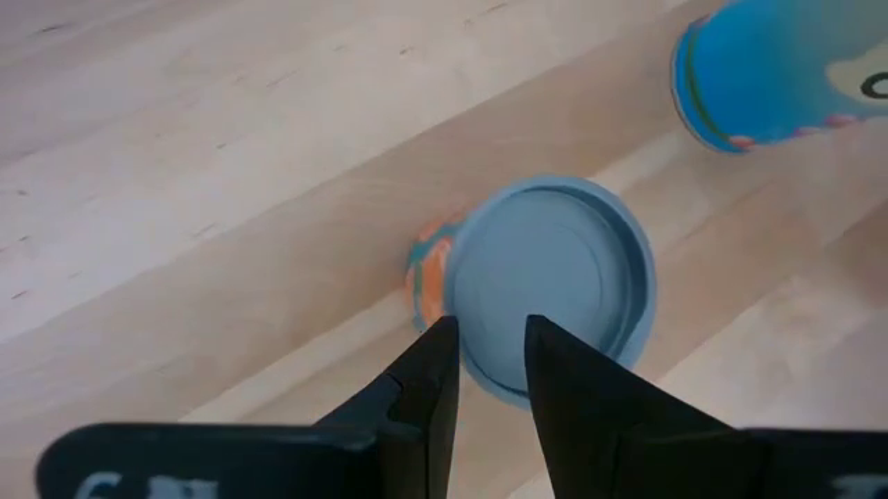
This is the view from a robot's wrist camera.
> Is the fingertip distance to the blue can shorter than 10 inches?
yes
